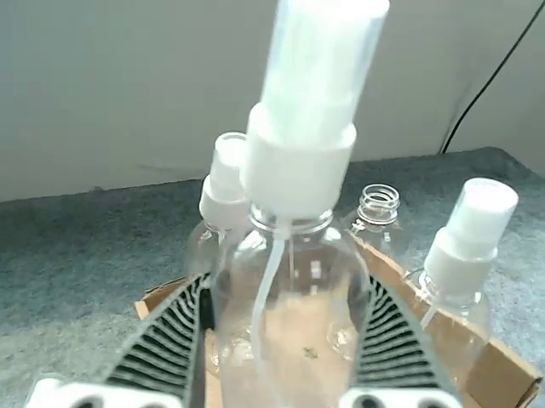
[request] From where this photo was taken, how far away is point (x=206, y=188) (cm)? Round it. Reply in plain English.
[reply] From the viewpoint of this photo, point (x=206, y=188) is 16cm away.
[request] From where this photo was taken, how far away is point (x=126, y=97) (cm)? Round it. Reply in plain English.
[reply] From the viewpoint of this photo, point (x=126, y=97) is 36cm away.
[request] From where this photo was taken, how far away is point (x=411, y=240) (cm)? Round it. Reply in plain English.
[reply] From the viewpoint of this photo, point (x=411, y=240) is 34cm away.
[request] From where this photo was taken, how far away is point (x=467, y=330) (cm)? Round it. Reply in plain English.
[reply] From the viewpoint of this photo, point (x=467, y=330) is 15cm away.
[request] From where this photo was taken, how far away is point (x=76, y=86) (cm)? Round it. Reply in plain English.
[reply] From the viewpoint of this photo, point (x=76, y=86) is 34cm away.
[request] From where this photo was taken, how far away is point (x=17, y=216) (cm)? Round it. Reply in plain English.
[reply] From the viewpoint of this photo, point (x=17, y=216) is 35cm away.
